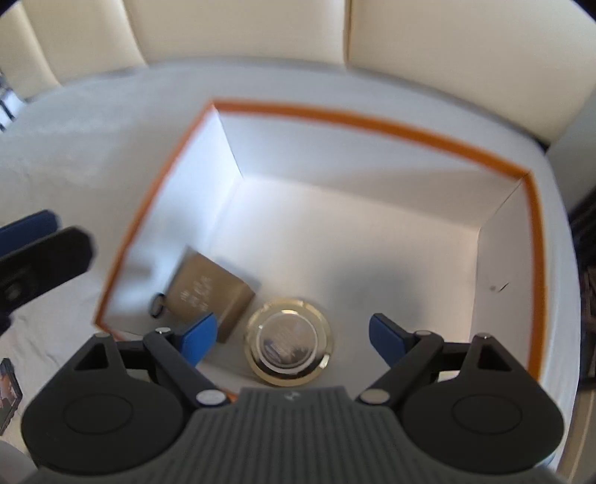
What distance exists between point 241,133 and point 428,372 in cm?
24.6

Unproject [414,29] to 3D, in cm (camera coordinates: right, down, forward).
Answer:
(17.9, -33.0, 28.8)

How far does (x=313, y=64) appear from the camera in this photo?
0.419 meters

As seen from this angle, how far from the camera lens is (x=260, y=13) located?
1.106 ft

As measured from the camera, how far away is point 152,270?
8.04 inches

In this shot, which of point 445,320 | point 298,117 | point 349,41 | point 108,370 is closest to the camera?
point 108,370

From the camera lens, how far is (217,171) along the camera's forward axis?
0.265 meters

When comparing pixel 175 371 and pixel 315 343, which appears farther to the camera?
pixel 315 343

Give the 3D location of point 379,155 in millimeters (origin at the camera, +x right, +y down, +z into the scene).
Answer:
(73, -81, 222)

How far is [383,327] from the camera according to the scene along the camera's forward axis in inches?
4.33

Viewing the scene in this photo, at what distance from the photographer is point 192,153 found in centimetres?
21.4

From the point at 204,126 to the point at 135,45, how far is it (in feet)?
1.644

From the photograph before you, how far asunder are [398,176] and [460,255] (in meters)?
0.121

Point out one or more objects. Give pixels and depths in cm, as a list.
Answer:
- gold box (209, 294): 23.0 cm

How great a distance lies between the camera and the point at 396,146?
20.8 centimetres

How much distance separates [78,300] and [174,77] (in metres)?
0.471

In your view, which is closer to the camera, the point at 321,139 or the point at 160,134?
the point at 321,139

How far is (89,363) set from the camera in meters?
0.064
